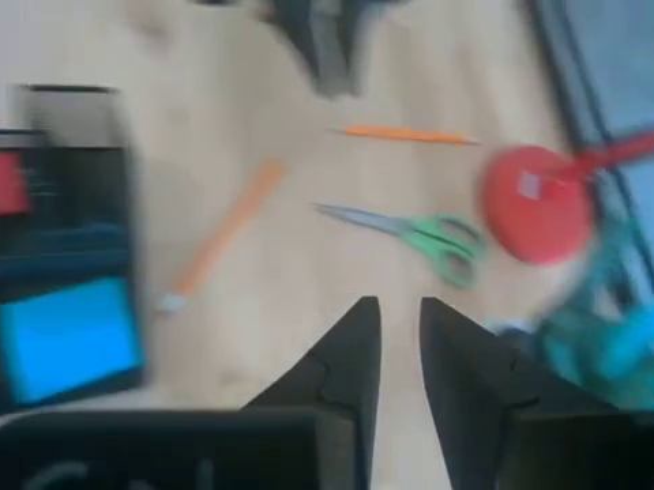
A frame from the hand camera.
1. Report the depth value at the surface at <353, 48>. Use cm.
about 35.1 centimeters
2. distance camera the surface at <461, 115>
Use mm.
about 532 millimeters
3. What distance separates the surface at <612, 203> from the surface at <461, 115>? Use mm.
about 235 millimeters
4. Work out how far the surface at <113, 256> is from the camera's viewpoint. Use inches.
about 14.4 inches
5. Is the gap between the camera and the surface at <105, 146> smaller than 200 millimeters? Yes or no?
no
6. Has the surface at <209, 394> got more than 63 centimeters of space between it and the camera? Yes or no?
no
